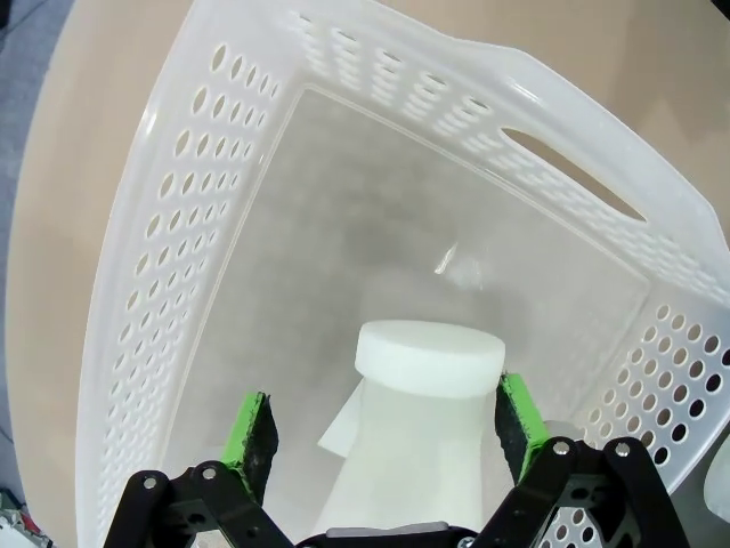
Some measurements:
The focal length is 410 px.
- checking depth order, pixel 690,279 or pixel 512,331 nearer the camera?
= pixel 690,279
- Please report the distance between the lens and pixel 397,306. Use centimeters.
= 17.2
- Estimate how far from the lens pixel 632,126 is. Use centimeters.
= 14.6
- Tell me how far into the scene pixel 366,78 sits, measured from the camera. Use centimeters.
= 11.1
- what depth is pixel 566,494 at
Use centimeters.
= 9.1
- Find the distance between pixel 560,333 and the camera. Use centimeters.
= 17.4
